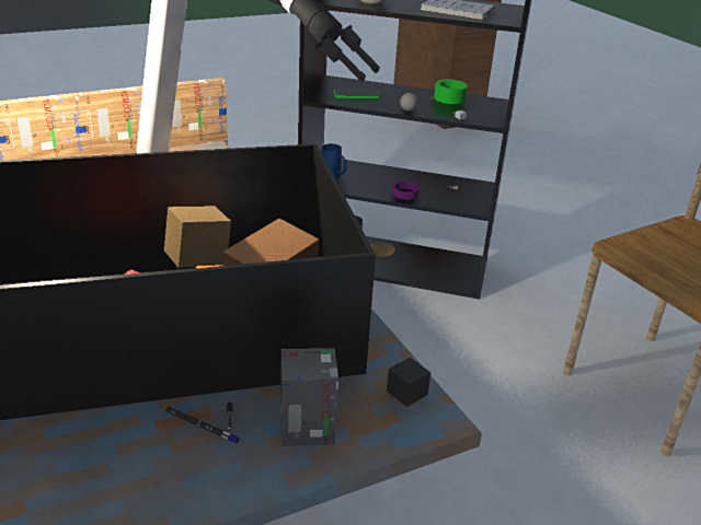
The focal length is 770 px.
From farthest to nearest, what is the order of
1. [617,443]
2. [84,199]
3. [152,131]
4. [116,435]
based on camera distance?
[617,443] > [152,131] > [84,199] > [116,435]

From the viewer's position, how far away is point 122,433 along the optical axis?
1081 millimetres

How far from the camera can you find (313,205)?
1465mm

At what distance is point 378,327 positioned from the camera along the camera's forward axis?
1323 mm

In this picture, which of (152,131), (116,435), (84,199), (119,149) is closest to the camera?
(116,435)

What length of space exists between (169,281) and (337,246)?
1.132ft

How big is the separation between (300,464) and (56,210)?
660mm

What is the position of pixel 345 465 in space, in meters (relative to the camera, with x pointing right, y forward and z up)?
(-0.007, 1.052, -0.277)

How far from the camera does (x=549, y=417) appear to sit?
2227 mm

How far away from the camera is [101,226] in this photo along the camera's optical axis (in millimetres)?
1400

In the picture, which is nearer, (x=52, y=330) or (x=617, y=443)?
(x=52, y=330)

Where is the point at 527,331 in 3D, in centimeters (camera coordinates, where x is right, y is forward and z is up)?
(58.9, 257.4, -23.2)

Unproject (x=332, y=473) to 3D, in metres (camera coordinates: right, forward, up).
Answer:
(-0.024, 1.039, -0.284)

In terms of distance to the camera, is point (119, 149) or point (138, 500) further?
point (119, 149)

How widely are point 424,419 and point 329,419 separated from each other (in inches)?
6.30

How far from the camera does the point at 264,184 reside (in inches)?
56.56

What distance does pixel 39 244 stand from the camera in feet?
4.556

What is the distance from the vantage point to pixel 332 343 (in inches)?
45.98

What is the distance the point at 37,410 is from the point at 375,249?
193.4cm

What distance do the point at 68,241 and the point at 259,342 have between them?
0.487 meters

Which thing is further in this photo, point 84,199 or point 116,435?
point 84,199

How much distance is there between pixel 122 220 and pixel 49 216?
0.123m

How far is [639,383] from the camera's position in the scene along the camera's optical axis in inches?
93.59
